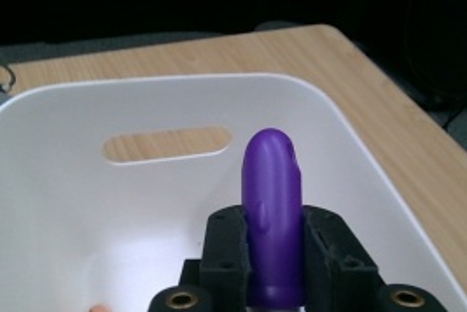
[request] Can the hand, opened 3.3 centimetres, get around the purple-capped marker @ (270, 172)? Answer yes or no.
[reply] yes
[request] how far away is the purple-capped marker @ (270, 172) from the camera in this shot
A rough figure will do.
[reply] about 10 centimetres
